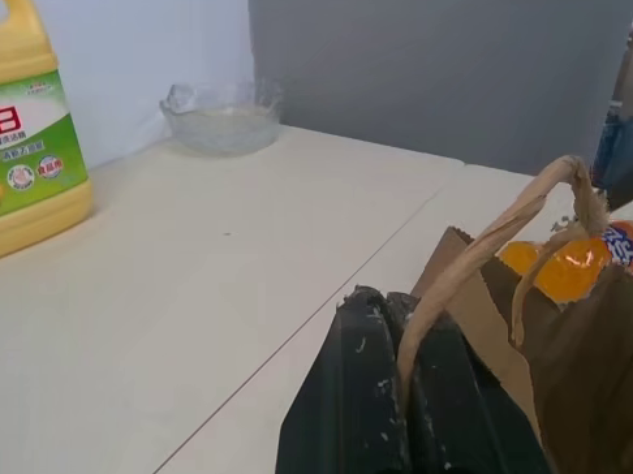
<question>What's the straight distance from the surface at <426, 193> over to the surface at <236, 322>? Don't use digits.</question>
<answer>Two hundred sixty-seven millimetres</answer>
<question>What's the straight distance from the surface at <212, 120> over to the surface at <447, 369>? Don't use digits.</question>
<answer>Six hundred fourteen millimetres</answer>
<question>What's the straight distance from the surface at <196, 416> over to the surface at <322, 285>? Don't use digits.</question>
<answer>One hundred forty-eight millimetres</answer>
